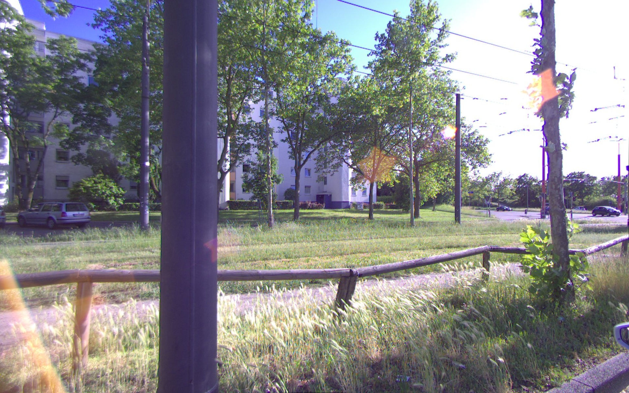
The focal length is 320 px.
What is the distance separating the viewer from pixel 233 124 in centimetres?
2109

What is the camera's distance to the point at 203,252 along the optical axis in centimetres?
791

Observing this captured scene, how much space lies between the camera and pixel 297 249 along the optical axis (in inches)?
350

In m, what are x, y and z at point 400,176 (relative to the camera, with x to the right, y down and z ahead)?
(12.95, -3.38, 49.98)

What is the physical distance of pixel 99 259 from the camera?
23.8 ft

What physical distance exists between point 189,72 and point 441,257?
734 cm

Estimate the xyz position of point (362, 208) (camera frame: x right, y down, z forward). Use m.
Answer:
(6.53, 1.28, 45.95)

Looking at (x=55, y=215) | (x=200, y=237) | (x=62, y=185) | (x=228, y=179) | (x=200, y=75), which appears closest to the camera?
(x=200, y=75)

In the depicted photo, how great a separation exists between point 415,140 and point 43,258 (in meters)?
31.7

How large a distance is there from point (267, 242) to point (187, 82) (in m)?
9.11

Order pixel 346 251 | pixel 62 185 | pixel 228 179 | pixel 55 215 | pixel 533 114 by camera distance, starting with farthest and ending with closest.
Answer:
1. pixel 228 179
2. pixel 62 185
3. pixel 55 215
4. pixel 346 251
5. pixel 533 114

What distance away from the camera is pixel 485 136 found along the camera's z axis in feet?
104

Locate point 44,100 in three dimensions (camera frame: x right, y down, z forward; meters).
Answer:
(-24.85, -8.62, 29.44)

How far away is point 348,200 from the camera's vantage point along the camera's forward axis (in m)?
52.9

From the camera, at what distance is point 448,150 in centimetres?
2888

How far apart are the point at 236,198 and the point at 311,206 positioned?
1144 centimetres

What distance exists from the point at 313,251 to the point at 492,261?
446 centimetres

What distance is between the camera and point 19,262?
6.27 metres

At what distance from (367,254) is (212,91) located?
22.1 feet

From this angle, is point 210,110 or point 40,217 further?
point 40,217

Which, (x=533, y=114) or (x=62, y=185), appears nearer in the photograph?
(x=533, y=114)

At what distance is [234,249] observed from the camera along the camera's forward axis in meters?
8.24

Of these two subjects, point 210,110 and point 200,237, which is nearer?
point 210,110
